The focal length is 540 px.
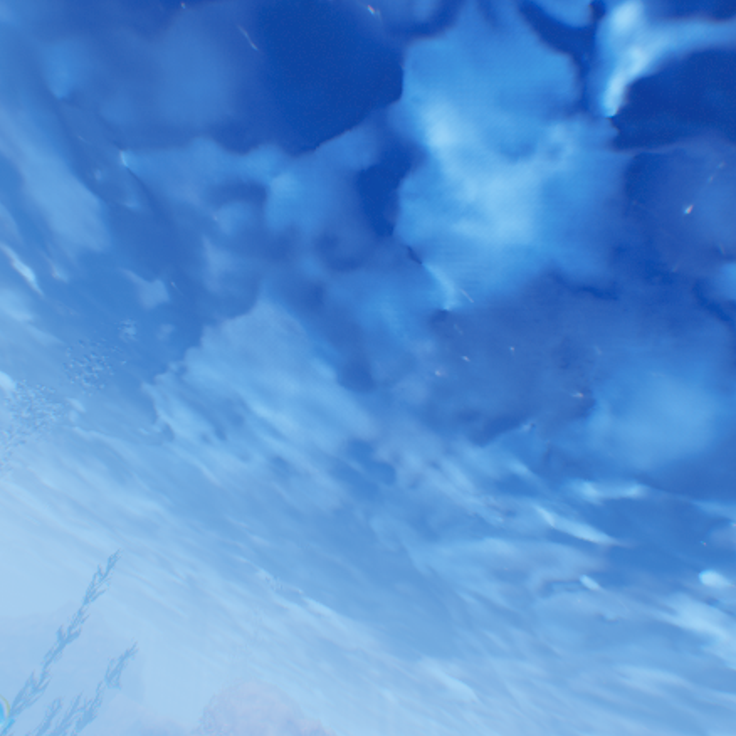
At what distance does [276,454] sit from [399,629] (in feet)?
39.8

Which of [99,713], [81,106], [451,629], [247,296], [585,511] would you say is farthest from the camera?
[99,713]

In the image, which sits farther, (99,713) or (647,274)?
(99,713)

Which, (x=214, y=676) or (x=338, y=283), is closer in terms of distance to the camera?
(x=338, y=283)

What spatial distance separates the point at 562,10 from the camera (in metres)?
6.08

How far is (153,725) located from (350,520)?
64.9 ft

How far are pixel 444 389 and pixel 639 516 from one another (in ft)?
16.8

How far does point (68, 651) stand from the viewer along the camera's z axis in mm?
35687

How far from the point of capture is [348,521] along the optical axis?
60.1ft

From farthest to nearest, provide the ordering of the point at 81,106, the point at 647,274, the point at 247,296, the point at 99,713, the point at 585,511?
the point at 99,713, the point at 585,511, the point at 247,296, the point at 81,106, the point at 647,274

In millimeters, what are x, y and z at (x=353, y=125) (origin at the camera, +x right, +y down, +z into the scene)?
(-237, -3692, 7860)

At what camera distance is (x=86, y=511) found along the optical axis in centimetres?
3048

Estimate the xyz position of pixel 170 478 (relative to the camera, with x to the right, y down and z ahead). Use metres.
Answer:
(-8.07, 4.40, 21.51)

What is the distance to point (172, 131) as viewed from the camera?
896 centimetres

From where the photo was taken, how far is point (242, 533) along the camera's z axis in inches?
908

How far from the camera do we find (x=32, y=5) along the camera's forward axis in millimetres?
7925

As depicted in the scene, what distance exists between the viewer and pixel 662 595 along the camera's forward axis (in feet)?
48.4

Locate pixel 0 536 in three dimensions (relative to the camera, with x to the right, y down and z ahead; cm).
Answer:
(-3538, 1614, 4976)

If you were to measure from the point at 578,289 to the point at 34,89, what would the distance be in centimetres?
1047

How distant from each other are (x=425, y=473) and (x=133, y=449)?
1247 cm

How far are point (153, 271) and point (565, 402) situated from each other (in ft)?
30.6

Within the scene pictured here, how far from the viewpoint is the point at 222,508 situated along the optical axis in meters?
21.8

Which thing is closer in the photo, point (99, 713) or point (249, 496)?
point (249, 496)
